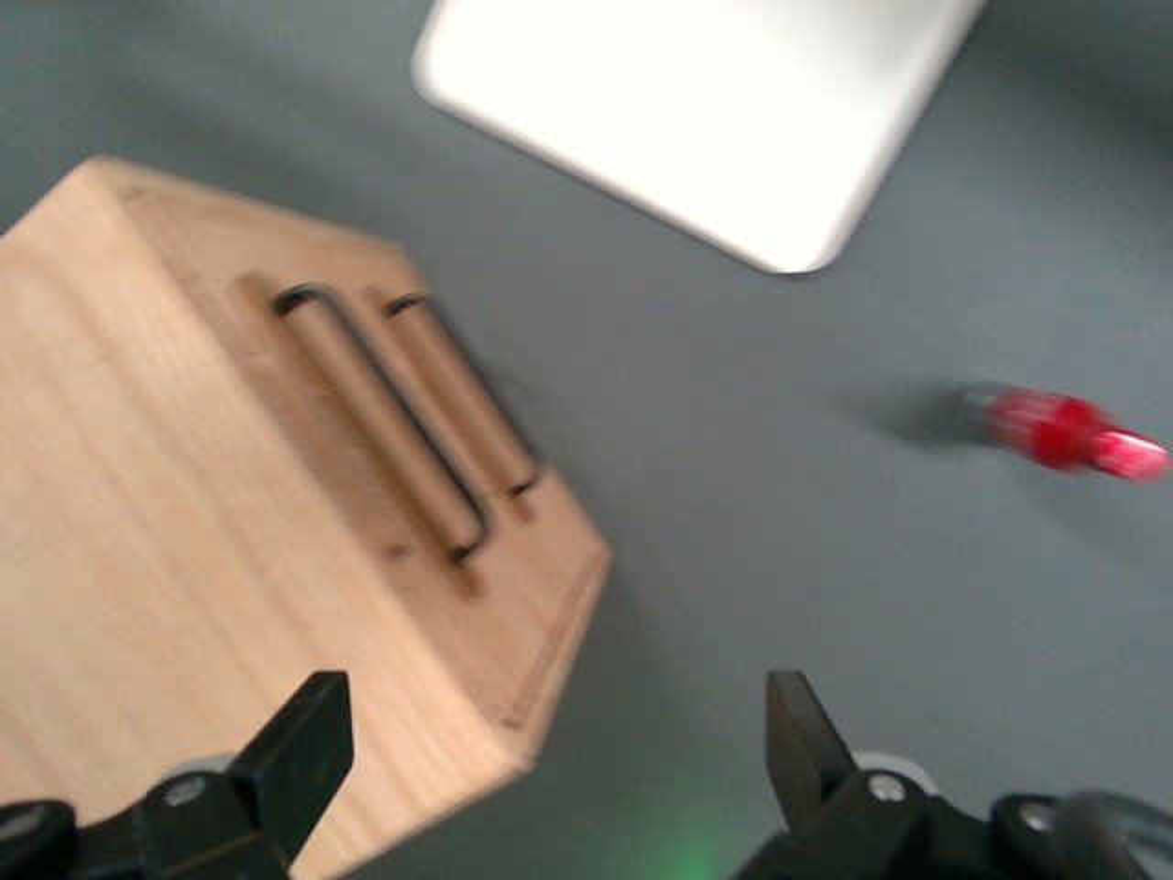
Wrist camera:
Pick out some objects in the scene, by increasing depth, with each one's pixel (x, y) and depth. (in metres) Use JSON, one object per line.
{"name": "wooden cabinet", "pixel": [250, 450], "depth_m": 0.291}
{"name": "red bottle", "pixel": [1052, 429], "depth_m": 0.493}
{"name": "white tray", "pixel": [765, 131], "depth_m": 0.553}

